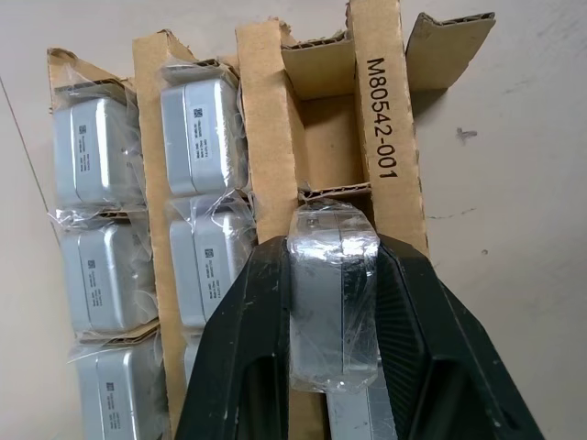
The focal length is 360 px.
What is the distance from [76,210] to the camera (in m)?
0.129

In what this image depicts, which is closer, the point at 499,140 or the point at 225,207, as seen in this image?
the point at 225,207

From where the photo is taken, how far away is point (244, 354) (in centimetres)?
6.0

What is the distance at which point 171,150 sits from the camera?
0.123 meters

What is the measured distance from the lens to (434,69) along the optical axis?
0.137 meters

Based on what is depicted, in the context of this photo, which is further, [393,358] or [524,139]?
[524,139]

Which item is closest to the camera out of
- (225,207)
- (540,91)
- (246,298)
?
(246,298)

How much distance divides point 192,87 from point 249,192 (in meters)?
0.040

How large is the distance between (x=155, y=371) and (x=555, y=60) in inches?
7.96

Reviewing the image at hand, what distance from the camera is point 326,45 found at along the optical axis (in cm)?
11.7

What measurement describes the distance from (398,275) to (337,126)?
9.7 cm

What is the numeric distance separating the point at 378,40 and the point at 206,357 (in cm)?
11.3

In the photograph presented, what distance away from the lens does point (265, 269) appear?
0.260 feet

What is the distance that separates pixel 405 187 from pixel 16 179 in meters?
0.195

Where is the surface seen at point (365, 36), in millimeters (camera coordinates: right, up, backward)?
(25, 64, -123)

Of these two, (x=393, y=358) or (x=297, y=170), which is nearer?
(x=393, y=358)

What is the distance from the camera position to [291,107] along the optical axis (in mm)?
134

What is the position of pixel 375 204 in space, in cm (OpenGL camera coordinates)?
(2.7, 0.6, -12.2)

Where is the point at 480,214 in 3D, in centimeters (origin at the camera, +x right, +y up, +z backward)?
(7.8, 0.3, -15.2)

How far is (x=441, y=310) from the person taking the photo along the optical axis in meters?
0.065

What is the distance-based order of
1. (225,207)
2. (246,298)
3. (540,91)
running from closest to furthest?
(246,298), (225,207), (540,91)

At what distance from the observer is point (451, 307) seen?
0.066m

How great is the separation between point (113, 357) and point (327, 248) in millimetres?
95
